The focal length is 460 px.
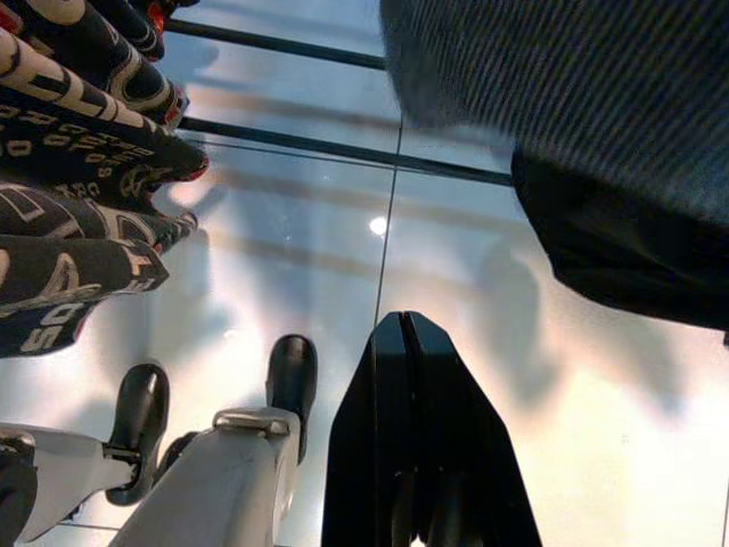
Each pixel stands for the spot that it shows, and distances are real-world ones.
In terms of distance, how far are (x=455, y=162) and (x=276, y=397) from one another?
432mm

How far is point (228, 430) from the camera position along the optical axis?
0.353 m

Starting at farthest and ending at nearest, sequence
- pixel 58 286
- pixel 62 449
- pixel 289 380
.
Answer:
1. pixel 289 380
2. pixel 62 449
3. pixel 58 286

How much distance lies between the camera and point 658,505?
0.727 meters

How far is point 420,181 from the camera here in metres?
0.704

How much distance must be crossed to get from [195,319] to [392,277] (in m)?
0.298

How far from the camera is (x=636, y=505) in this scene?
2.375 feet

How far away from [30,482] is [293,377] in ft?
1.039

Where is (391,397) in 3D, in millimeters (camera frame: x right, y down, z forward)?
(4, 21, 76)

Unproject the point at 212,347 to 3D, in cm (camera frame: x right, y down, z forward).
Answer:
(-22.3, 11.8, 68.2)

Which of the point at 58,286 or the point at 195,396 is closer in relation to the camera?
the point at 58,286

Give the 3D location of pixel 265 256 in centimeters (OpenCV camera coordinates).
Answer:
(-14.5, -1.5, 68.9)

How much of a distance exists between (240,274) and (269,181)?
144 millimetres

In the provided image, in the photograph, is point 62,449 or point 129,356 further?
point 129,356

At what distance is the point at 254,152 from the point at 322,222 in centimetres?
14.6

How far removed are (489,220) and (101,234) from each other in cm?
54.3

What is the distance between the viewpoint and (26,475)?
0.393m

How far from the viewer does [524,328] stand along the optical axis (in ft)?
2.341

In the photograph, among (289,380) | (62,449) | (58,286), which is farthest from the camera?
(289,380)

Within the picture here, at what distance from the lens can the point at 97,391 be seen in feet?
2.199

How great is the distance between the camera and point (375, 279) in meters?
0.697

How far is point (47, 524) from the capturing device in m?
0.435
